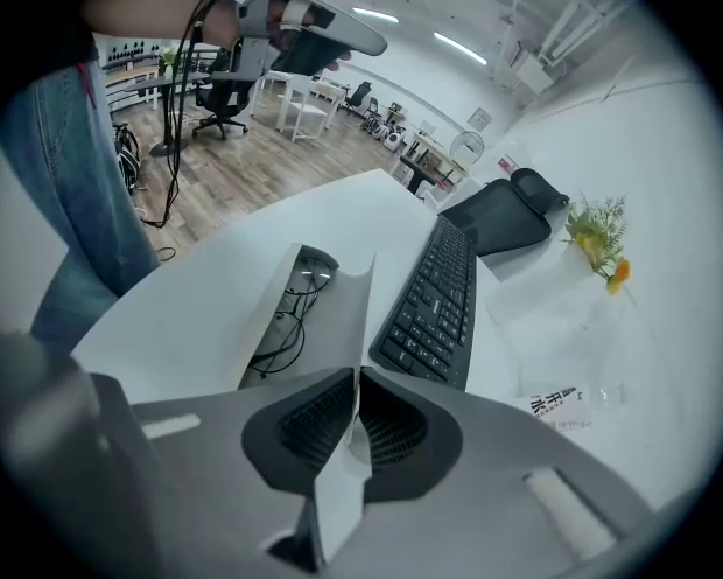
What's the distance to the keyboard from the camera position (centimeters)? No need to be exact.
Approx. 25 cm.

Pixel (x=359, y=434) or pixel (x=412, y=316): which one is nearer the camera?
Pixel (x=359, y=434).

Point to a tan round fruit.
Not in frame.

